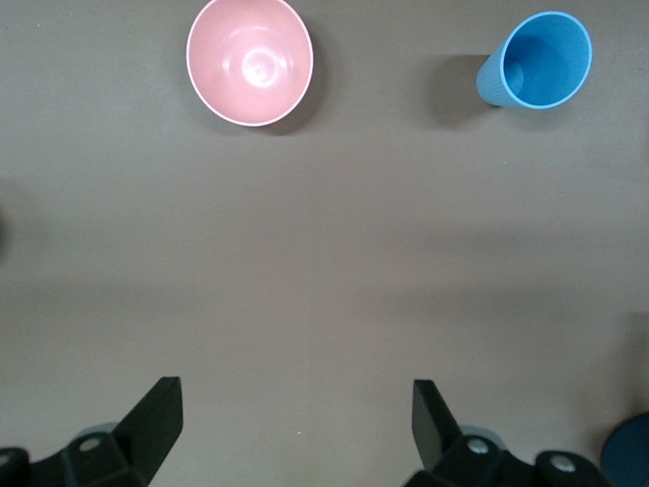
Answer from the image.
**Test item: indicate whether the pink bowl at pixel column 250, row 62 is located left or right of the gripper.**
left

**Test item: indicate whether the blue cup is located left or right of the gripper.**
right

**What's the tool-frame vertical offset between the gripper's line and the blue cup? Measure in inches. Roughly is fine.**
9 in up

